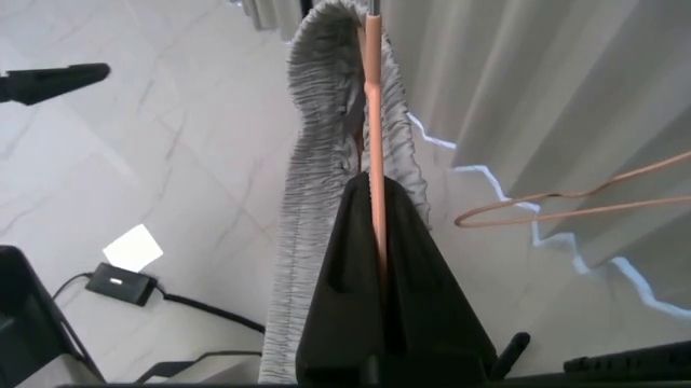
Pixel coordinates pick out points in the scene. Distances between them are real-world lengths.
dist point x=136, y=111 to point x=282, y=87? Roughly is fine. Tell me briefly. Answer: Best guess: 2 ft.
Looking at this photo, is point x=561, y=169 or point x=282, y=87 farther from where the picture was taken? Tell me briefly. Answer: Farther: point x=282, y=87
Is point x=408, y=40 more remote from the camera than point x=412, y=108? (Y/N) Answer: N
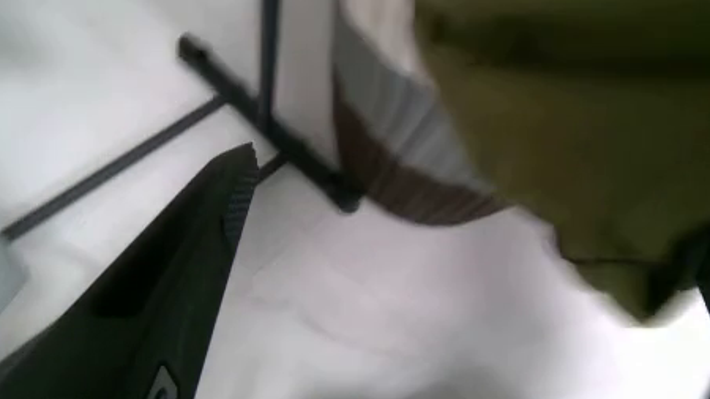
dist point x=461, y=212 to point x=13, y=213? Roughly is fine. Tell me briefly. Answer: Best guess: 2 ft.
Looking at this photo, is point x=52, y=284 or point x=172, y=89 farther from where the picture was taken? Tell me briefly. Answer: Farther: point x=172, y=89
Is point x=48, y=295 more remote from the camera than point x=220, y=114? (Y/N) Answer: N
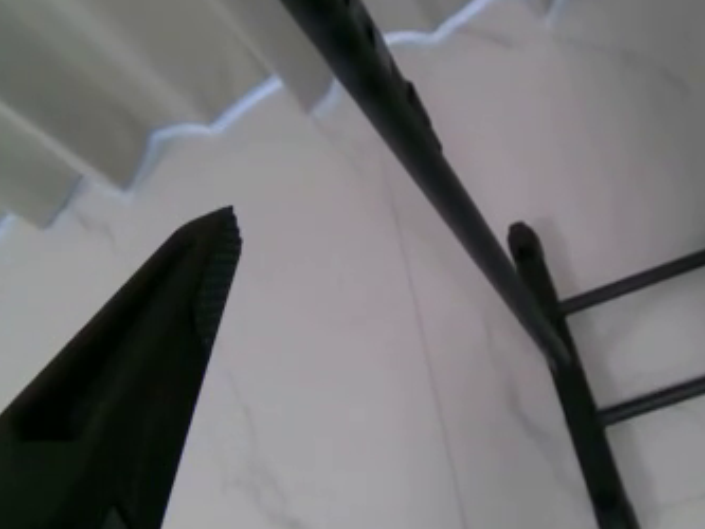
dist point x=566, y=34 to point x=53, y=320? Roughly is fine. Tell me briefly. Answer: Best guess: 3 ft.
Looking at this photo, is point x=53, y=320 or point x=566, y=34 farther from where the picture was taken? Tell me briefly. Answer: Farther: point x=53, y=320
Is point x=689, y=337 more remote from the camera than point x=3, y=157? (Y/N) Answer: N
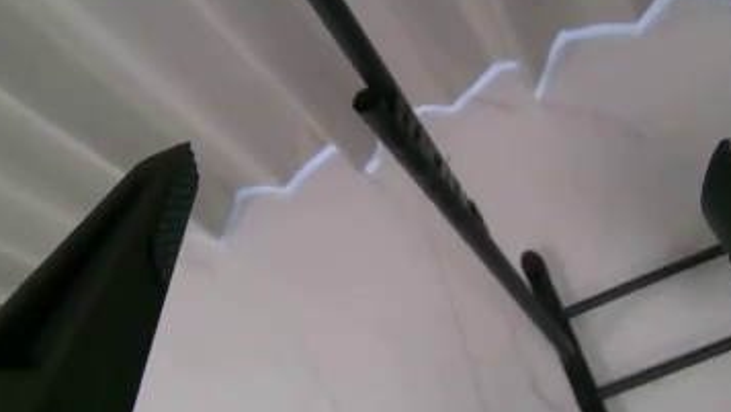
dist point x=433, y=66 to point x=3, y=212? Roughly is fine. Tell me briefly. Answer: Best guess: 3 ft.
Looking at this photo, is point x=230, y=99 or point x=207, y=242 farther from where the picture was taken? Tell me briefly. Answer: Farther: point x=207, y=242
